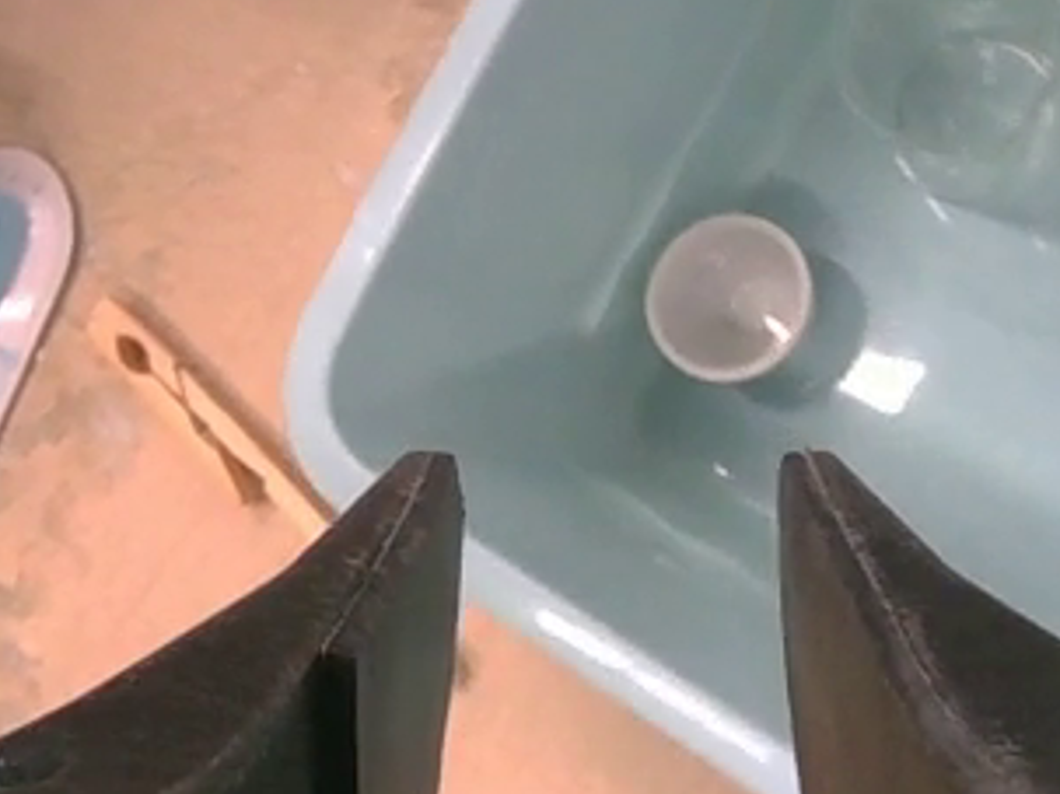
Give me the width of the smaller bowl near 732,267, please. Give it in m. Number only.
0.046
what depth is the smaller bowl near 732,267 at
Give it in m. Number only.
0.416
